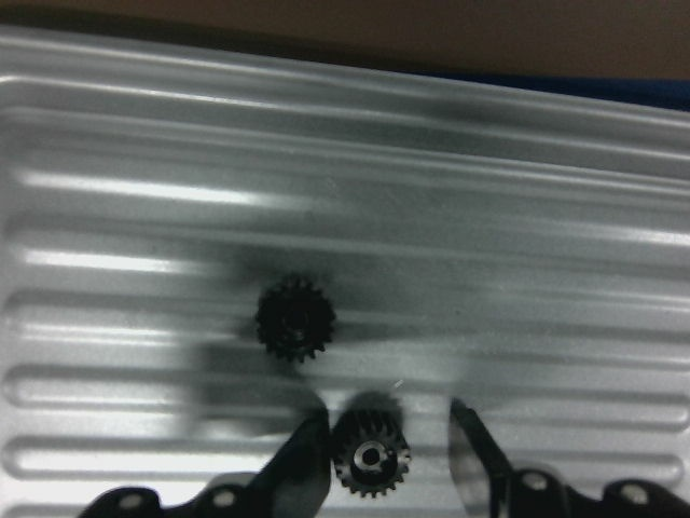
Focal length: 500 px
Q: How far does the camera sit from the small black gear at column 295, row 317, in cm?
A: Its depth is about 13.2 centimetres.
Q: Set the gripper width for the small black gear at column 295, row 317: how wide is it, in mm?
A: Around 19 millimetres, I'd say.
